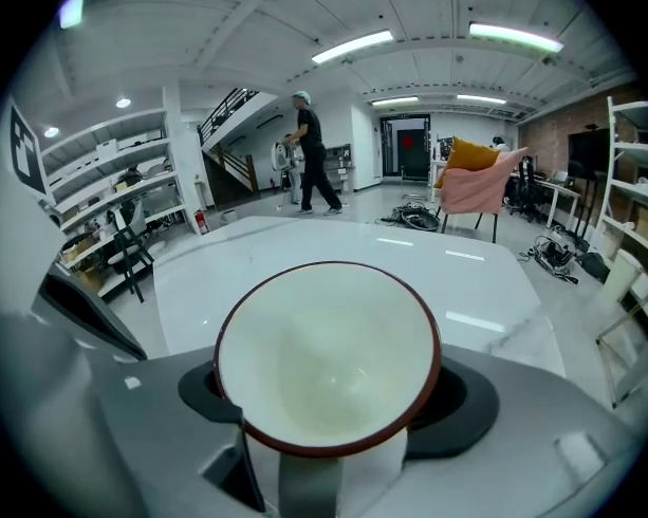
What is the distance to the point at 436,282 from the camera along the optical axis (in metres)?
0.203

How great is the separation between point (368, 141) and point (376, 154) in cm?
87.2

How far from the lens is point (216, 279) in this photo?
0.292 meters

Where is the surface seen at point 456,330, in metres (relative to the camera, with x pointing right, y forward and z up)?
(0.143, 0.134, -0.077)

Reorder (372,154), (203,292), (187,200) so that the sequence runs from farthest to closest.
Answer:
1. (372,154)
2. (187,200)
3. (203,292)

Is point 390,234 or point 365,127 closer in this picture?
point 390,234

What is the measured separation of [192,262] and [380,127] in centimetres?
703.0

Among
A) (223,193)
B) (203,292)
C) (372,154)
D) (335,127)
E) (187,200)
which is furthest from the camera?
(372,154)

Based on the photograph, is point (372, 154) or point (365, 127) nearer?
point (365, 127)

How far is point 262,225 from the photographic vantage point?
0.580 meters

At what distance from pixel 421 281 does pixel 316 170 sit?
221.7 centimetres

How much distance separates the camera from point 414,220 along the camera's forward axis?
4.714 ft

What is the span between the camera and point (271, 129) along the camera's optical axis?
4196mm

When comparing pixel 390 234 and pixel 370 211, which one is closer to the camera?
pixel 390 234

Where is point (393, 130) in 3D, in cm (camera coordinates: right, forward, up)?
(251.7, 467.7, 473.4)

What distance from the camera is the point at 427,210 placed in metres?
1.516

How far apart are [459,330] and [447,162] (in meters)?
1.398

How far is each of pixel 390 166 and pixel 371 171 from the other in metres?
1.394

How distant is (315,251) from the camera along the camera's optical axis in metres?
0.341

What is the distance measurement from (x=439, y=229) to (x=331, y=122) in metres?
4.153

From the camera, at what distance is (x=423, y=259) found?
258 millimetres

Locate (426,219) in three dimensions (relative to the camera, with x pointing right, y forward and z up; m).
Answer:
(1.038, 1.434, 0.408)

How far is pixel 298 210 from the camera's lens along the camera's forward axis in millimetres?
2817
